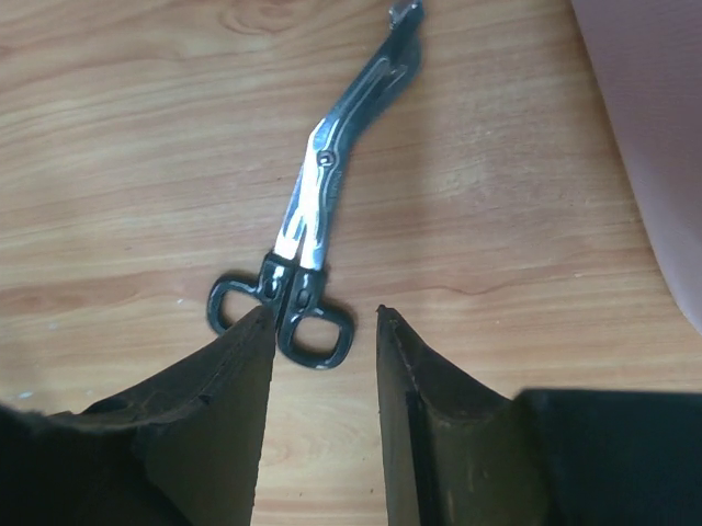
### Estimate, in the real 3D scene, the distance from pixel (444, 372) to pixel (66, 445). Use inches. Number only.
2.5

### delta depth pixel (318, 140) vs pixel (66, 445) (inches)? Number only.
4.7

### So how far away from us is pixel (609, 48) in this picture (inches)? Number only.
4.9

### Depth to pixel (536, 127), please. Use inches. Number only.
6.1

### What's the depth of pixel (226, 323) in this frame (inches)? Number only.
8.1

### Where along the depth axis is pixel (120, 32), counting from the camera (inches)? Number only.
6.1

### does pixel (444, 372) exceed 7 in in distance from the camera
No.

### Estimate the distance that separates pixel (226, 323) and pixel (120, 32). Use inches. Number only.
4.7

